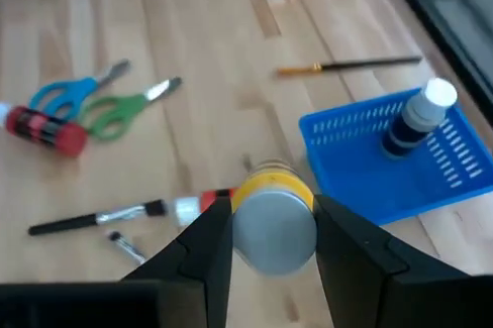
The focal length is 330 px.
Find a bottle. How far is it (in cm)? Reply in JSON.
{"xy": [34, 126], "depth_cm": 32.8}
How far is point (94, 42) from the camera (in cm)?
41.6
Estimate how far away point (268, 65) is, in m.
0.401
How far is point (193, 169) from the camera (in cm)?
34.4
